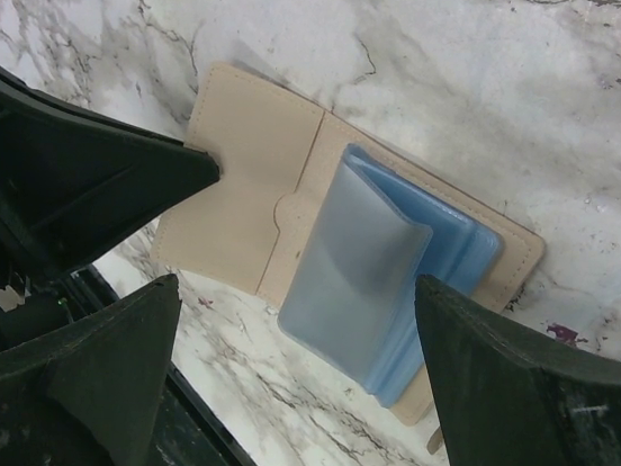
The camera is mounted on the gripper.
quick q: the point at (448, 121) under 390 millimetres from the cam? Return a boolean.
true

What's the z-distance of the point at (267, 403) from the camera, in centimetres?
roughly 26.6 centimetres

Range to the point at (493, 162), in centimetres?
roughly 15.2 centimetres

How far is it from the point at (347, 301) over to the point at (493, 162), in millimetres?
roughly 80 millimetres

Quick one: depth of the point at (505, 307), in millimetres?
roughly 162 millimetres

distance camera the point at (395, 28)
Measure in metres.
roughly 0.161 metres

